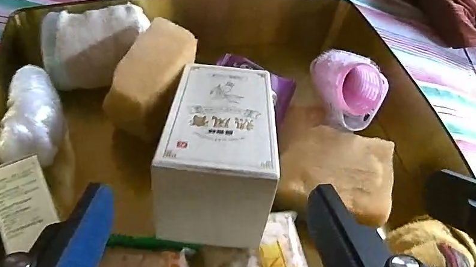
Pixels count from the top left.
Q1. What's the z-distance of the cream box from the camera in cm?
A1. 15.7 centimetres.

Q2. Could you tell me whether the cream box would fit into a gap 7 centimetres wide? Return a boolean.
A2. True

Q3. Give me the depth of the pink roller. Give it in cm.
A3. 21.8 centimetres.

